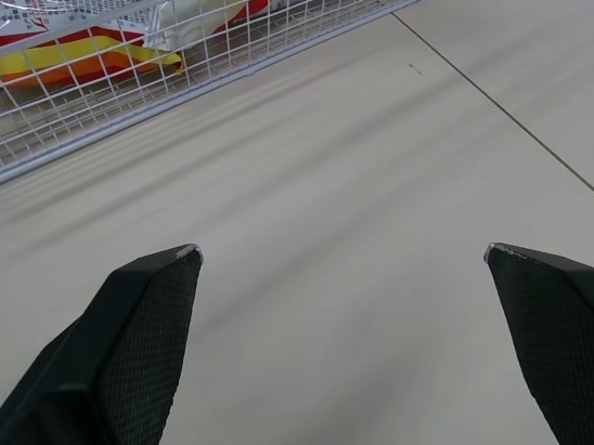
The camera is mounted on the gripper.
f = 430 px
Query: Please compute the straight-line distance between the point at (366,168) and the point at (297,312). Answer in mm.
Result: Around 85 mm, point to point.
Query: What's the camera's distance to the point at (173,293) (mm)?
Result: Around 84 mm.
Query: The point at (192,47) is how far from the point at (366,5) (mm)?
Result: Around 127 mm.
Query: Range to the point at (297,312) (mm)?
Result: 172 mm, roughly.
